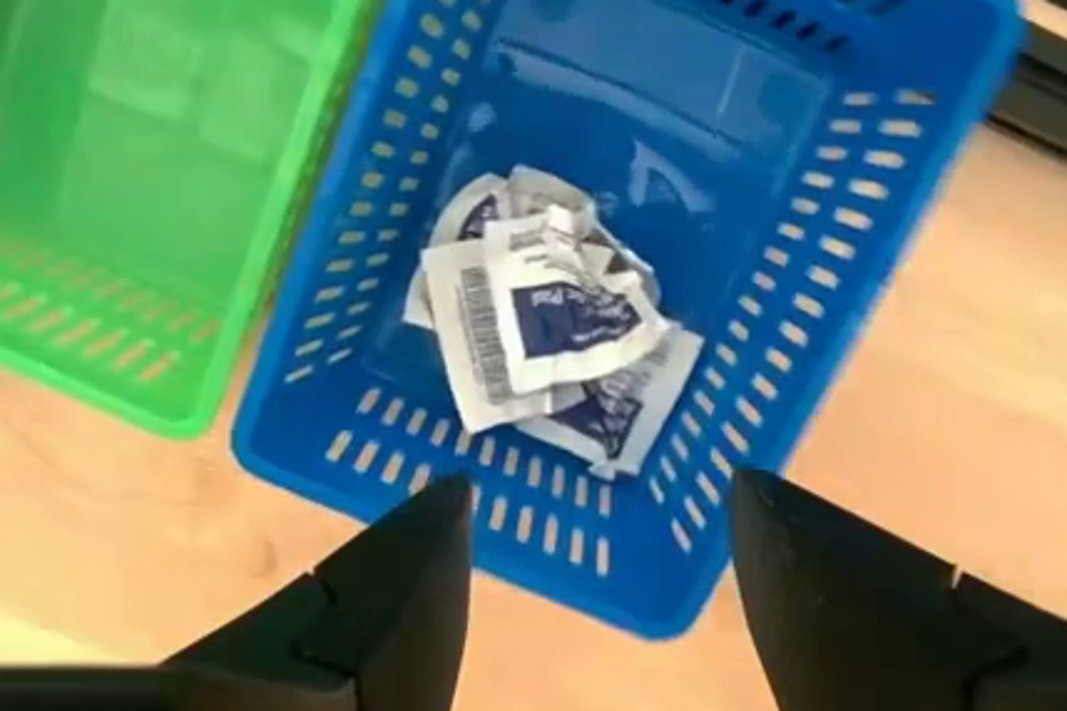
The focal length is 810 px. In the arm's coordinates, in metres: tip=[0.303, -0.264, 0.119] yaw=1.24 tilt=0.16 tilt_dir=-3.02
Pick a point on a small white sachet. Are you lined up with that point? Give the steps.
Small white sachet: pixel (608, 426)
Going straight down, the gripper lands at: (588, 360)
Gap right in the picture ≈ 0.007 m
Gap up in the picture ≈ -0.022 m
Picture right, in the arm's axes = (cos(yaw), sin(yaw)) = (cos(1.24), sin(1.24)) = (0.325, 0.946)
Picture up, in the arm's axes = (-sin(yaw), cos(yaw)) = (-0.946, 0.325)
Move = gap right × picture right + gap up × picture up = 0.007 × (0.325, 0.946) + (-0.022) × (-0.946, 0.325) = (0.023, -0.001) m
Target = tip + move = (0.303, -0.264) + (0.023, -0.001) = (0.326, -0.265) m
Distance to move = √(0.023² + (-0.001)²) = 0.023 m
Lined up (within 0.02 m)? 0.023 ≥ 0.02, so no
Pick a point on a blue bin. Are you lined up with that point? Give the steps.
Blue bin: pixel (742, 65)
Going straight down, the gripper lands at: (588, 360)
Gap right in the picture ≈ 0.037 m
Gap up in the picture ≈ 0.073 m
Picture right, in the arm's axes = (cos(yaw), sin(yaw)) = (cos(1.24), sin(1.24)) = (0.325, 0.946)
Picture up, in the arm's axes = (-sin(yaw), cos(yaw)) = (-0.946, 0.325)
Move = gap right × picture right + gap up × picture up = 0.037 × (0.325, 0.946) + 0.073 × (-0.946, 0.325) = (-0.057, 0.059) m
Target = tip + move = (0.303, -0.264) + (-0.057, 0.059) = (0.246, -0.205) m
Distance to move = √((-0.057)² + 0.059²) = 0.082 m
Lined up (within 0.02 m)? 0.082 ≥ 0.02, so no
